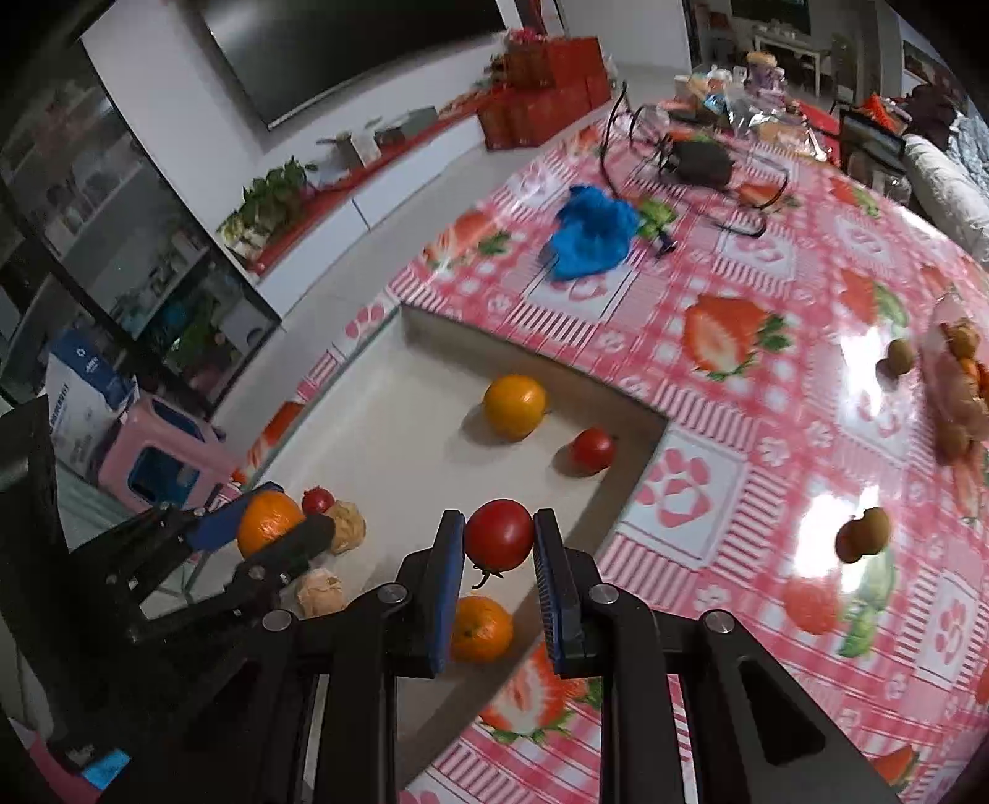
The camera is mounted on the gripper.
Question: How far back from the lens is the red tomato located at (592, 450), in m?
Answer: 0.19

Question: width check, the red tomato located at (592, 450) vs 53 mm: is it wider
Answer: No.

